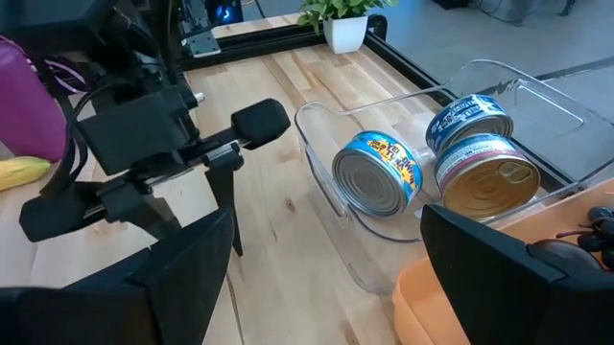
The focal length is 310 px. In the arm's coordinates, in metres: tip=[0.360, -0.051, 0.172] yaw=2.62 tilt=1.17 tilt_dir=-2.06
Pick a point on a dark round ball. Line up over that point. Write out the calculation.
Dark round ball: pixel (591, 242)
Spot straight below the gripper: below the picture
Gap right in the picture ≈ 0.216 m
Gap up in the picture ≈ 0.078 m
Picture right, in the arm's axes = (cos(yaw), sin(yaw)) = (cos(2.62), sin(2.62)) = (-0.867, 0.498)
Picture up, in the arm's axes = (-sin(yaw), cos(yaw)) = (-0.498, -0.867)
Move = gap right × picture right + gap up × picture up = 0.216 × (-0.867, 0.498) + 0.078 × (-0.498, -0.867) = (-0.226, 0.040) m
Goal = tip + move = (0.360, -0.051) + (-0.226, 0.040) = (0.134, -0.011) m
Length of the move = √((-0.226)² + 0.040²) = 0.230 m
Already lined up (within 0.02 m)? 0.230 ≥ 0.02, so no
